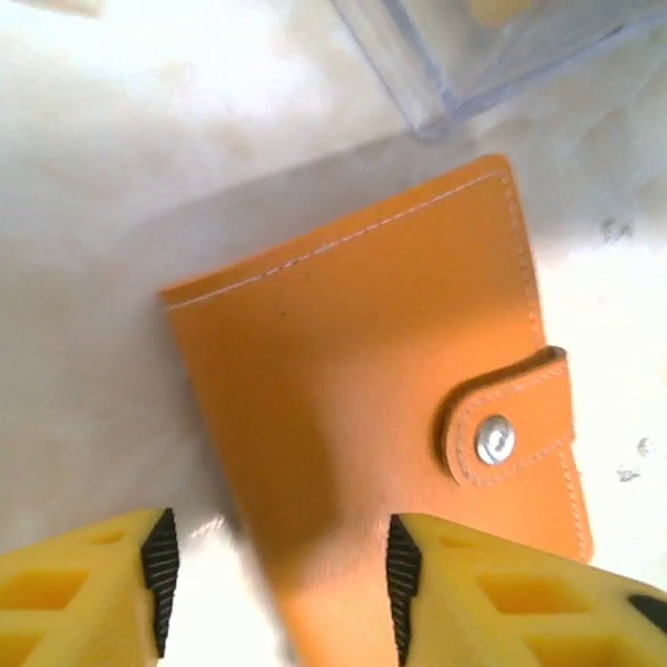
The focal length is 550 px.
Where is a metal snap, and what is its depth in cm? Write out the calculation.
Position in the image: (496, 437)
Edge pixels: (496, 416), (496, 464)
Size in the image = 464 - 416 = 48 px
Physical size: about 1.0 cm
Distance = focal length * physical size / size in the image = 550 * 1.0 / 48 = 11.5 cm
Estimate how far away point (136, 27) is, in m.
0.089
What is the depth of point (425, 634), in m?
0.080
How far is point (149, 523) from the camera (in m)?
0.085
